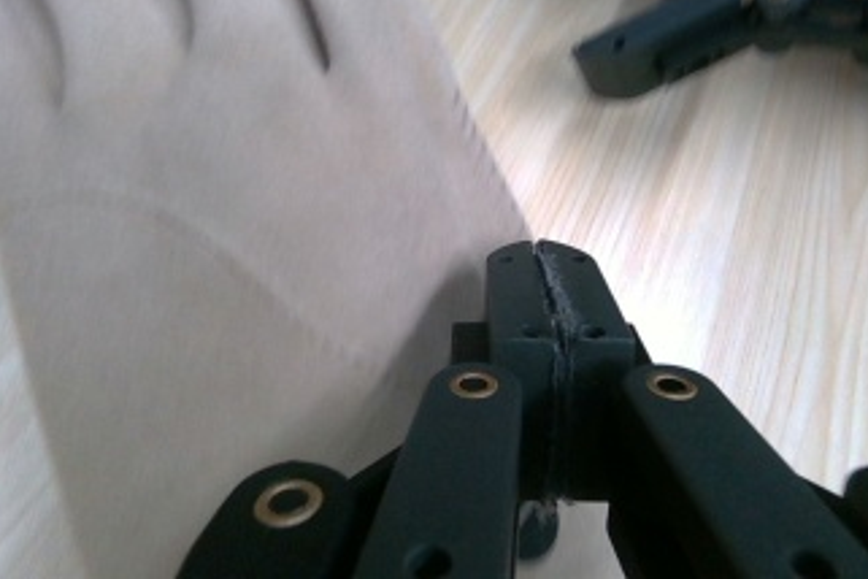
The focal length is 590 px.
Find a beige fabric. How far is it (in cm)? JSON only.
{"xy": [255, 209], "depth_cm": 10.4}
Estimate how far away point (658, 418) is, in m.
0.065
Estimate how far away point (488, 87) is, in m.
0.162
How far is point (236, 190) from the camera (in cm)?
10.4
